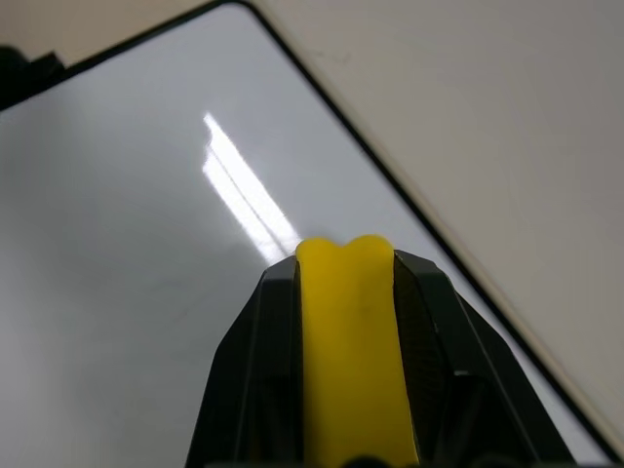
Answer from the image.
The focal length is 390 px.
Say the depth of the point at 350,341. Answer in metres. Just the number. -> 0.083
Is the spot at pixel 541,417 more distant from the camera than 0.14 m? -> No.
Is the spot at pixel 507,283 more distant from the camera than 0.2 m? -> No.
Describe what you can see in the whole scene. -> A glossy whitish panel with a dark border, resembling a whiteboard, fills much of the view, with a bright streaked reflection on it and a plain beige surface beyond its edge. At the bottom, a yellow piece with a notched, rounded top sits between black gripper-like parts. A blurry dark object is partly visible at the upper left.
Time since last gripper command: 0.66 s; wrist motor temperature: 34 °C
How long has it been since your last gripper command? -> 0.66 s
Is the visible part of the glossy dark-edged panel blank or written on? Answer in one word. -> Blank
